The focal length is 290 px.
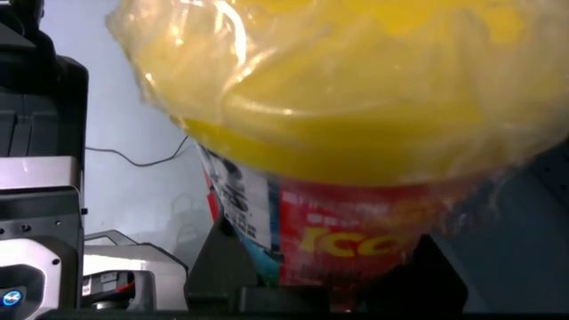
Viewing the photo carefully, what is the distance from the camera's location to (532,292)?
0.905 feet

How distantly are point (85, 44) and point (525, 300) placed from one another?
179.2cm

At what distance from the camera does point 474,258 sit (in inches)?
11.07

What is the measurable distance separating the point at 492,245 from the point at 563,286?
7.7 cm

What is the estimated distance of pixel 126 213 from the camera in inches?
43.74

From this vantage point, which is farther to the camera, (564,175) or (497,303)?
(564,175)

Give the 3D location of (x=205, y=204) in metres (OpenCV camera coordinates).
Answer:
(-0.304, 0.183, 1.169)

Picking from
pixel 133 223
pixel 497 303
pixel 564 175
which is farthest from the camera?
pixel 133 223

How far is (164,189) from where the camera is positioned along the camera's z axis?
1179 mm

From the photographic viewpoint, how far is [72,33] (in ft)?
4.687

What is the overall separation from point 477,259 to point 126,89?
1.477 metres

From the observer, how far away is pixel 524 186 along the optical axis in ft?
1.152

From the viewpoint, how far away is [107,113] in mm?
1284

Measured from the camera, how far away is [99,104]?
1293mm

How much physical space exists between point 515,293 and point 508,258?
3.4cm

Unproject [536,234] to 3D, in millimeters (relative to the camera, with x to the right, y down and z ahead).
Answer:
(281, 84, 316)

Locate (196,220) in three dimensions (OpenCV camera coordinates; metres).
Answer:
(-0.330, 0.240, 1.134)

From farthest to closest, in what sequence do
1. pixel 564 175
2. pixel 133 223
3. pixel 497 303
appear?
pixel 133 223 → pixel 564 175 → pixel 497 303

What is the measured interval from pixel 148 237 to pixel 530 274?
1104mm

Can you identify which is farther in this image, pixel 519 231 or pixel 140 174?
pixel 140 174

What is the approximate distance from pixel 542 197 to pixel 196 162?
44.63 inches

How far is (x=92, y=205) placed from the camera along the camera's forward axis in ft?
3.633

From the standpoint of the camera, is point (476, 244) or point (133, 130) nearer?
point (476, 244)
